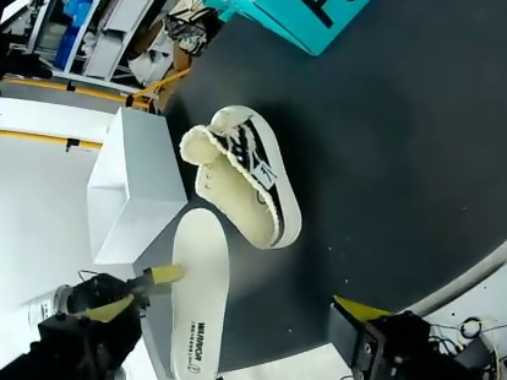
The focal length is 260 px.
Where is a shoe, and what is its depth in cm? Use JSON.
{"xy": [235, 152], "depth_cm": 33.4}
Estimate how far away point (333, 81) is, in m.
0.327
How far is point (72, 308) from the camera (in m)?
0.310
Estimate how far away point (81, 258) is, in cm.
143.0
